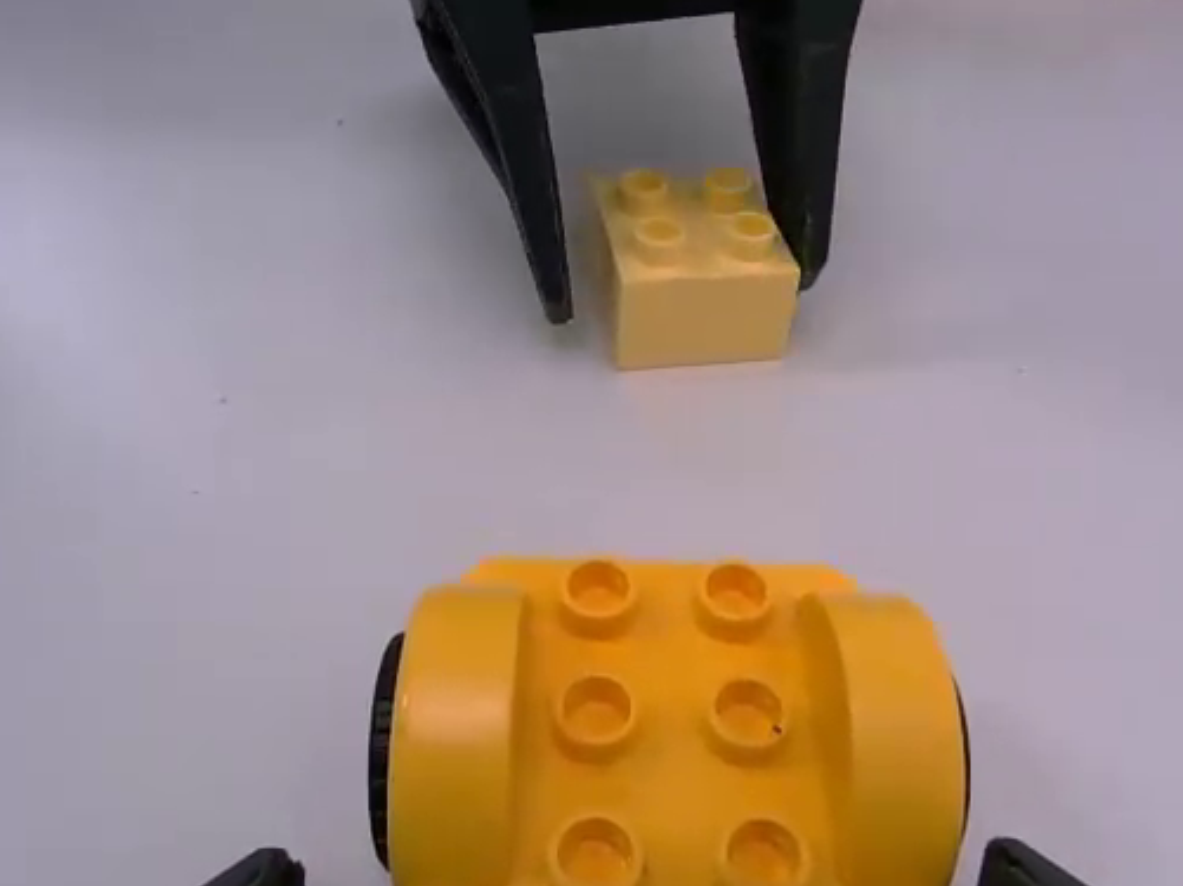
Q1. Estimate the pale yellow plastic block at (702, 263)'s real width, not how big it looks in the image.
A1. 33mm

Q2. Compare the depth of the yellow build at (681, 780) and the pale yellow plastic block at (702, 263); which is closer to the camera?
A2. Going with the yellow build.

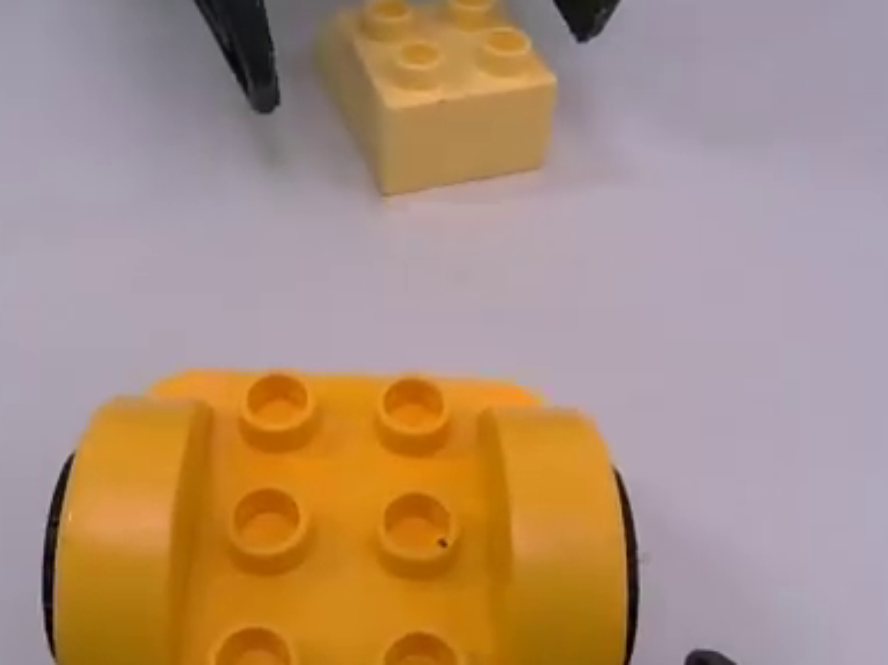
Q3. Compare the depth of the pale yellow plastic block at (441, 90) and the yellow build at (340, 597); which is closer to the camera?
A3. Going with the yellow build.

